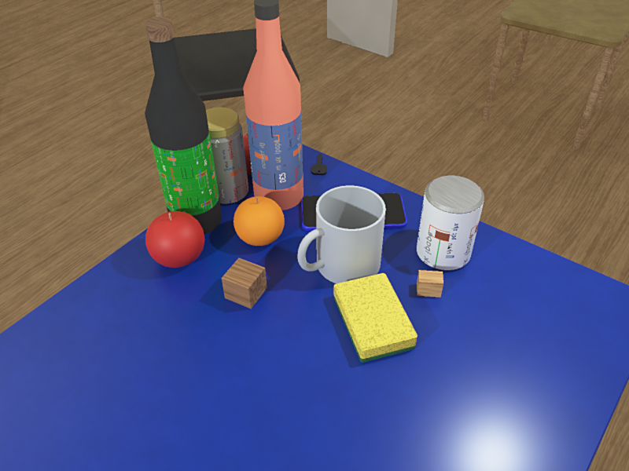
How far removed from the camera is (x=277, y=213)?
2.716ft

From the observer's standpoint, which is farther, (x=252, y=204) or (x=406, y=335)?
(x=252, y=204)

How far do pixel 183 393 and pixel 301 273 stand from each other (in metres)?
0.23

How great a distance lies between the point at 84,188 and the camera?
7.485 feet

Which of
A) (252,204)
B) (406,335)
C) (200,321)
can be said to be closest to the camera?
(406,335)

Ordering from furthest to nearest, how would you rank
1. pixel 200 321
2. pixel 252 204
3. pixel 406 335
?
pixel 252 204, pixel 200 321, pixel 406 335

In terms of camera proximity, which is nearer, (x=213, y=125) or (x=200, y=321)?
(x=200, y=321)

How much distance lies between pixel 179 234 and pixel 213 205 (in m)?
0.09

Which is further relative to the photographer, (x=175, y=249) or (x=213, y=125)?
(x=213, y=125)

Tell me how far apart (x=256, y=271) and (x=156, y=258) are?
0.455ft

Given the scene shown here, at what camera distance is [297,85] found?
31.60 inches

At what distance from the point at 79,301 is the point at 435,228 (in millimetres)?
468

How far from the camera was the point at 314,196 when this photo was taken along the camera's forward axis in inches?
36.31

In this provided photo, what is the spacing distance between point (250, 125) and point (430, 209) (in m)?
0.27

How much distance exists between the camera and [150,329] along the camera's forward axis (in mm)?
752

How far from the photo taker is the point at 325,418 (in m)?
0.66

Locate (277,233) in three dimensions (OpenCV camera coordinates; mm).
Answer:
(-50, -3, 833)

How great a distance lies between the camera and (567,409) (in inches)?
26.24

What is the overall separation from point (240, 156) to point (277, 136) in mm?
82

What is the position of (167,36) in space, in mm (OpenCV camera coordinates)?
(-168, -227, 693)

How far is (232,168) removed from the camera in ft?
2.87

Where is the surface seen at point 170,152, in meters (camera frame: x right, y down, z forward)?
(-0.183, -0.105, 0.772)

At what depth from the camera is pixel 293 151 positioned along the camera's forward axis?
852 millimetres
